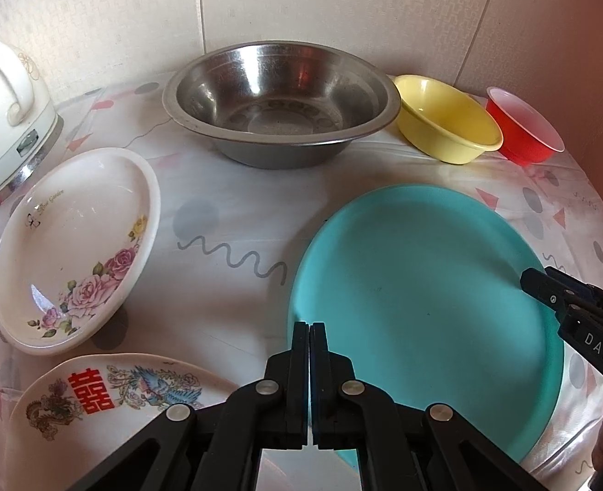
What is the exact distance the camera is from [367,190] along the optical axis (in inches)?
7.51

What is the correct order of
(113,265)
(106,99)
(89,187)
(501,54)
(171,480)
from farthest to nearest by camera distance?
(501,54), (106,99), (89,187), (113,265), (171,480)

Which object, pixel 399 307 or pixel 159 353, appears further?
pixel 399 307

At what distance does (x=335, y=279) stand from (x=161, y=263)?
0.100m

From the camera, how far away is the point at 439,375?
0.425 feet

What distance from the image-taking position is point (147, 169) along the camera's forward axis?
0.155 m

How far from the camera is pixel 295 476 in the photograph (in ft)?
0.326

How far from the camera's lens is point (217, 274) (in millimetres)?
150

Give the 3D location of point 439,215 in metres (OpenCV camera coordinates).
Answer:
(0.098, -0.022, 0.183)

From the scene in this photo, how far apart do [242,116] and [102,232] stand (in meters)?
0.149

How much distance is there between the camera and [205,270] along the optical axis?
0.150 meters

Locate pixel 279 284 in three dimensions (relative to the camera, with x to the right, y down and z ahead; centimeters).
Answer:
(-1.2, 2.1, 15.0)

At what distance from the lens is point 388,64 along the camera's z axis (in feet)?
1.087

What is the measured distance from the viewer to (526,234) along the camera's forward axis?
19.0 centimetres

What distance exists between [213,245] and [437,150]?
18.9cm

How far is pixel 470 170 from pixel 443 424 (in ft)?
0.770

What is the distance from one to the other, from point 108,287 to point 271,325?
0.101 metres

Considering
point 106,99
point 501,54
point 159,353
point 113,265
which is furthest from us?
point 501,54

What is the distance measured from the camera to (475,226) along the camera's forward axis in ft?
0.593

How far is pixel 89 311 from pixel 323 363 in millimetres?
139

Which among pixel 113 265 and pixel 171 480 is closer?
pixel 171 480

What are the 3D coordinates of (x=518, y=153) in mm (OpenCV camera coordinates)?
(239, -105, 231)
